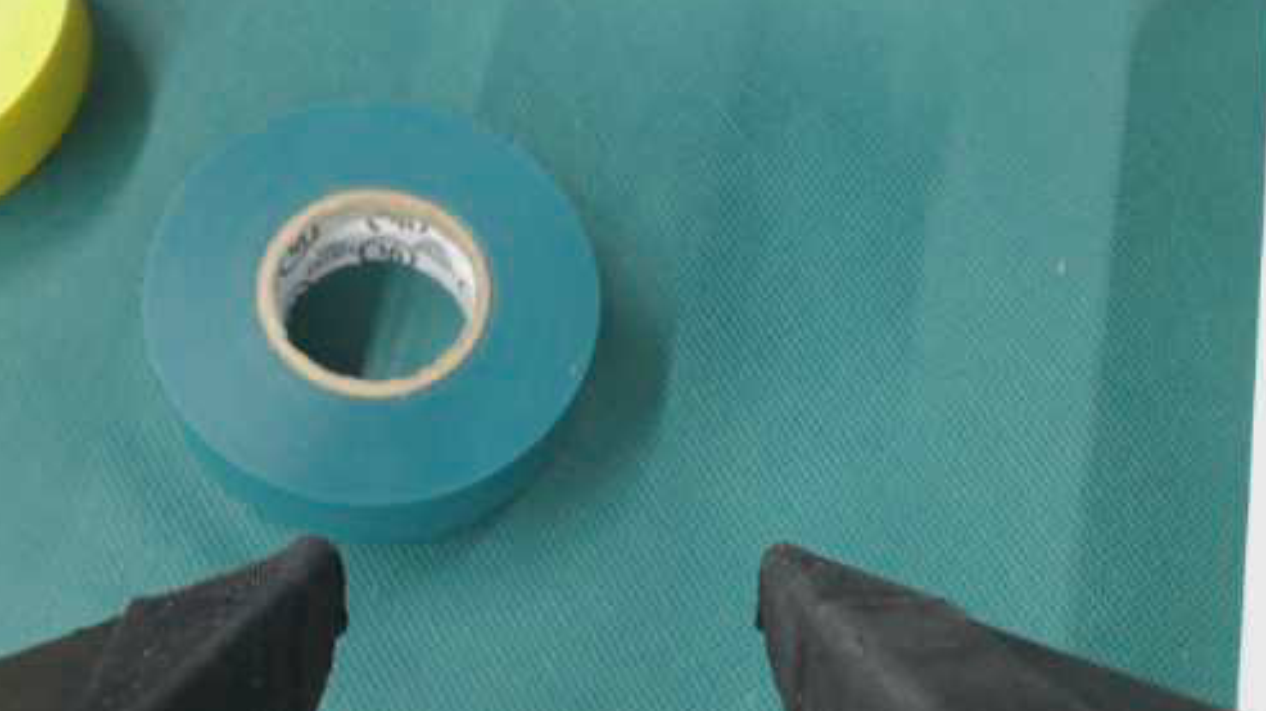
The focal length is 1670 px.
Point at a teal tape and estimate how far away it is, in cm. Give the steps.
Position in the image: (347, 458)
Endpoints: (167, 212), (561, 418)
Apparent size = sqrt((561 - 167)^2 + (418 - 212)^2) = 445 px
Real size ≈ 7.1 cm
Depth = focal length * real size / apparent size = 1670 * 7.1 / 445 = 26.6 cm
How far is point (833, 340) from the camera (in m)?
0.287
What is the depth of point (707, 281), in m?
0.290
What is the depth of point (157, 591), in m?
0.262
